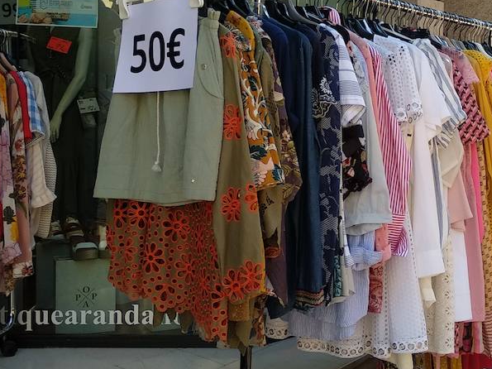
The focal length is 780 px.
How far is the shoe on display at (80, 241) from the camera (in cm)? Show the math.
Edge pixels: (76, 217), (76, 260)
Real span: about 24.5 cm
Apparent span = 260 - 217 = 43 px
Distance = focal length * real span / apparent span = 780 * 24.5 / 43 = 444.4 cm
